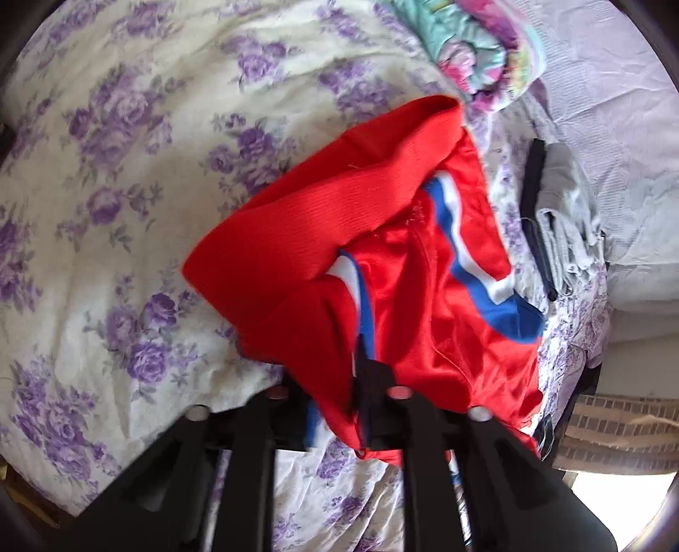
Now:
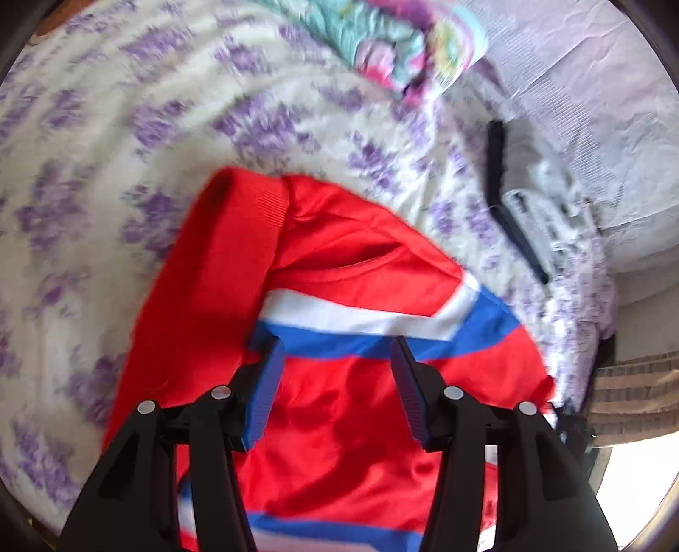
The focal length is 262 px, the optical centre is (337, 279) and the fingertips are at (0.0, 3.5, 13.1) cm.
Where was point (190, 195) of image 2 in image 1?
[292, 138]
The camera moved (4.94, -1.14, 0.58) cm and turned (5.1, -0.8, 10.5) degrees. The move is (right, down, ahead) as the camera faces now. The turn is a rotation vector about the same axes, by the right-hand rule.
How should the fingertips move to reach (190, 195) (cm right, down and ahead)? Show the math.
Match in image 1: (292, 138)
Lens distortion: too large to triangulate
Estimated depth: about 12.9 cm
Right of the camera: about -8.5 cm
Down from the camera: about -4.8 cm
From the fingertips = (right, down, depth) - fingertips = (-8.5, -4.8, 12.9) - (0.0, 3.5, 13.1) = (-8.5, -8.3, -0.2) cm
Is that point where the fingertips would close? no
